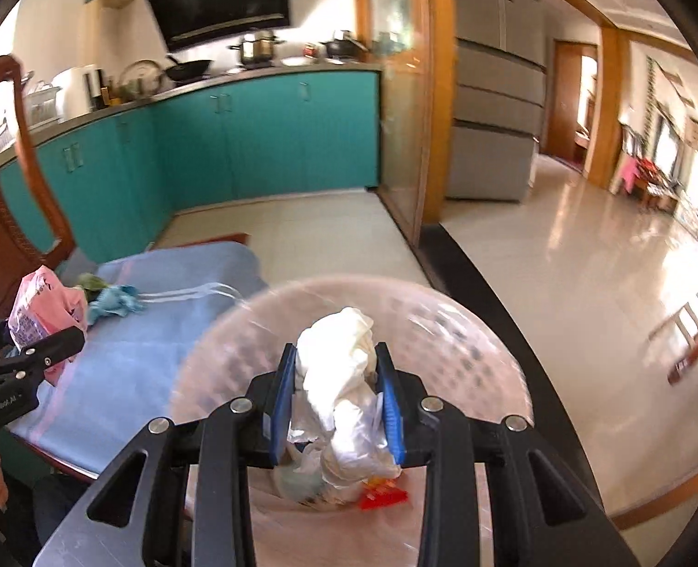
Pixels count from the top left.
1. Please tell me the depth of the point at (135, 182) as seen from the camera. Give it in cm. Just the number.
101.9
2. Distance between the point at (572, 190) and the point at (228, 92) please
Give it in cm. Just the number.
309.0
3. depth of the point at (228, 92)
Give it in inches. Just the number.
44.7
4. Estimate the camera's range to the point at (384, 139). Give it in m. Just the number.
1.394
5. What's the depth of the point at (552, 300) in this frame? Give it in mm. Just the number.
953
